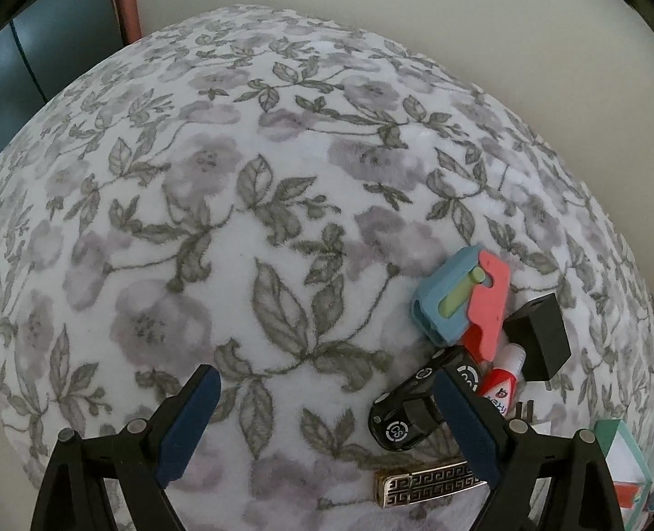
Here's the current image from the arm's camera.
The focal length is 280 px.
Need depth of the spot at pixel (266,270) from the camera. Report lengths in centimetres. 15.8
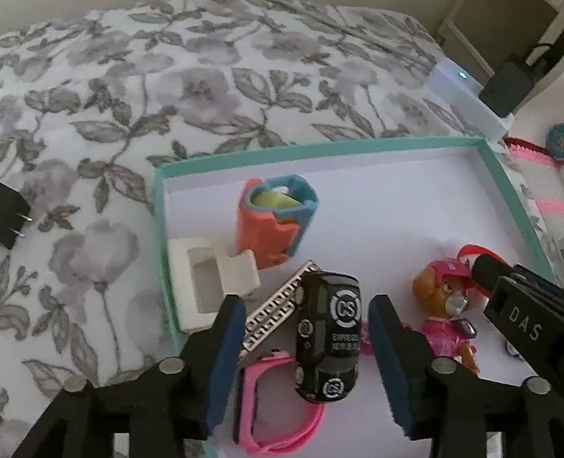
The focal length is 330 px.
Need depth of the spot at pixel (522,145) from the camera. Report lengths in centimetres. 33.2
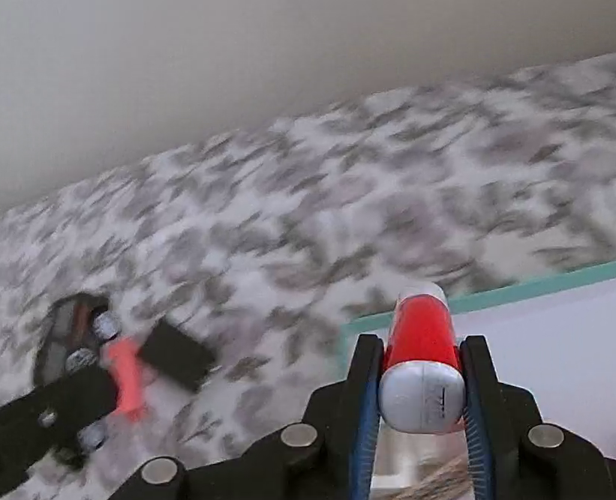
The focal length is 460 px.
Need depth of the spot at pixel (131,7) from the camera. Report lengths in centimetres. 46.8
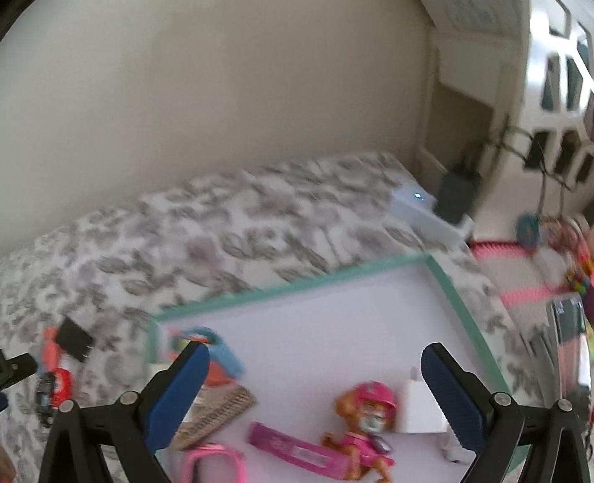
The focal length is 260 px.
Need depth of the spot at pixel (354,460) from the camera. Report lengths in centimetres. 11.8
